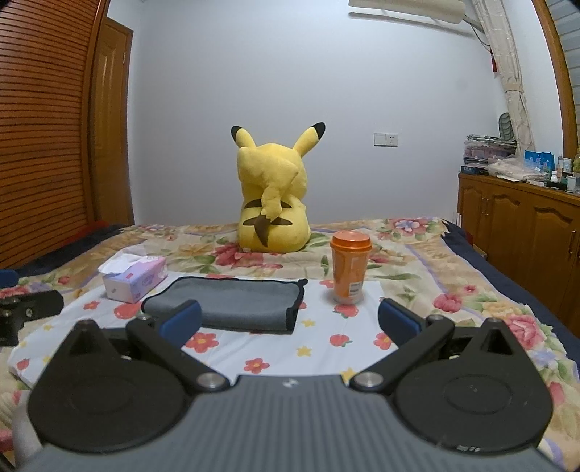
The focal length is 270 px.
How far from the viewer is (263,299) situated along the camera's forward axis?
1.687ft

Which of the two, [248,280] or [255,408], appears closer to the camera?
[255,408]

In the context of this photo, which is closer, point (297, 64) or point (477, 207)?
point (477, 207)

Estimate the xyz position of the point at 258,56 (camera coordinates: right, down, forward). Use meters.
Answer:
(-0.232, -1.271, 1.550)

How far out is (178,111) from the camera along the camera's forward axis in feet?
5.561

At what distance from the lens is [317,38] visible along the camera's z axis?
1.487 metres

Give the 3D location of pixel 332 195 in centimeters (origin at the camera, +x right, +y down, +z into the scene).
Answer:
(27.4, -29.6, 180.0)

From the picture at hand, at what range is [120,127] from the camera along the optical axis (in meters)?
1.635

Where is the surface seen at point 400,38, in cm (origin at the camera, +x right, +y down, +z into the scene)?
(78.1, -144.4, 142.4)

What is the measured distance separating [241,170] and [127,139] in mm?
1617

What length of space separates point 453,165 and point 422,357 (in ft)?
6.632

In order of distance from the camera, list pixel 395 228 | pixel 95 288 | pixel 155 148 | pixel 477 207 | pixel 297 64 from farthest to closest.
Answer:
pixel 155 148
pixel 297 64
pixel 477 207
pixel 395 228
pixel 95 288

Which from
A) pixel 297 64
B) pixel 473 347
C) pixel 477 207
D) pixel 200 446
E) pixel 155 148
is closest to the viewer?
pixel 200 446

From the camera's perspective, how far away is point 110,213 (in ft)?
5.342

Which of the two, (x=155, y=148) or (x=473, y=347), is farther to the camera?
(x=155, y=148)

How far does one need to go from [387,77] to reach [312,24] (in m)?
0.660

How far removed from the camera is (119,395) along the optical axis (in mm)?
43

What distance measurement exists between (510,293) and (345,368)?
1.648 ft

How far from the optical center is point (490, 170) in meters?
1.267

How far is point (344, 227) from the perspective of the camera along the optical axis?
3.454 feet

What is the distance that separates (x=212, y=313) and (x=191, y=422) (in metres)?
0.428

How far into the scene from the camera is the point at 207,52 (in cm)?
154.9

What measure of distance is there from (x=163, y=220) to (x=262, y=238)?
57.88 inches
